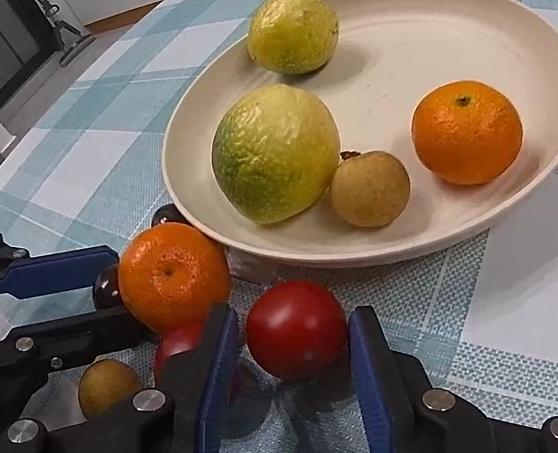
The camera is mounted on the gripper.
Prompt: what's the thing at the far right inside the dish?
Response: It's a round orange fruit that looks like a mandarin or small orange.

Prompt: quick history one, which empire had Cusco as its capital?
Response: The Inca Empire

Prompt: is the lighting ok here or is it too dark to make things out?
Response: The lighting is fine, bright enough to see the objects and their colours clearly.

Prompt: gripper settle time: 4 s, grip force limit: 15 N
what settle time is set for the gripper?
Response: The gripper settle time is set to 4 s.

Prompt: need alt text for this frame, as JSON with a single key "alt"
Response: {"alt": "Black gripper fingers around a round red object on a checkered cloth, next to a cream dish of yellow, orange and brown fruit-like items"}

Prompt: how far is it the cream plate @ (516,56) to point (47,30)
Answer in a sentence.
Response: It's about 267.9cm.

